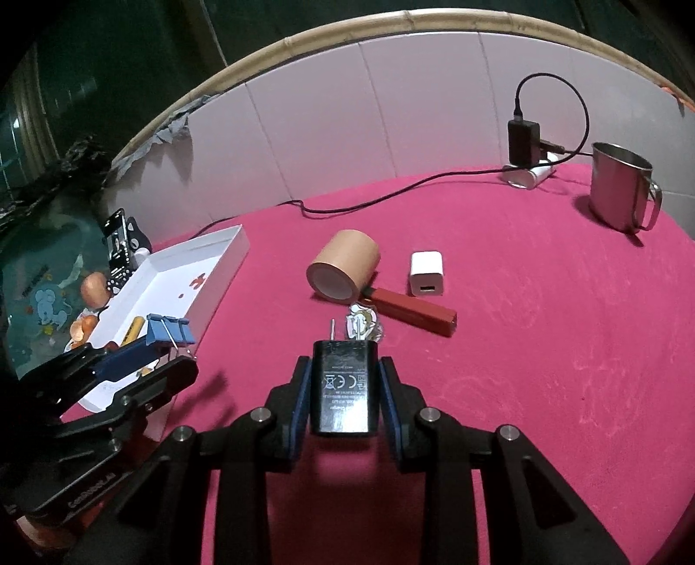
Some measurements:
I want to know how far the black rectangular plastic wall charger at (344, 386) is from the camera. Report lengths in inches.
Depth: 4.1 inches.
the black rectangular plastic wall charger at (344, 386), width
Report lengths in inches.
1.1 inches
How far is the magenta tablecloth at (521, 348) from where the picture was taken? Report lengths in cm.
I'd say 15.4 centimeters.
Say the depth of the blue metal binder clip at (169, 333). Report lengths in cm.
Depth: 14.1 centimeters.
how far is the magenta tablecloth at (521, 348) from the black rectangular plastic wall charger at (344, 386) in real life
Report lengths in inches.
5.2 inches or so.
